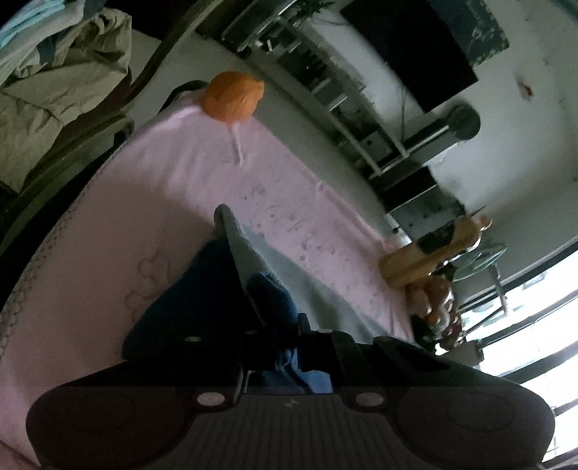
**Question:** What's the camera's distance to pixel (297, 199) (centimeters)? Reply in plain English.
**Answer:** About 49.2 cm from the camera.

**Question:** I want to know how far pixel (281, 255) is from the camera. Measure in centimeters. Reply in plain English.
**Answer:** Around 35.7 cm.

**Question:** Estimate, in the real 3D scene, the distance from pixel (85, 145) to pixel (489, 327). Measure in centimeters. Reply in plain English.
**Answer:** roughly 327.6 cm

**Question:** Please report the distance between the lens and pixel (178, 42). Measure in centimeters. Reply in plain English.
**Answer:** Depth: 28.2 cm.

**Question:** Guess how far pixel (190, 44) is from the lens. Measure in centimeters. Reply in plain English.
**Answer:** It's about 139.5 cm away.

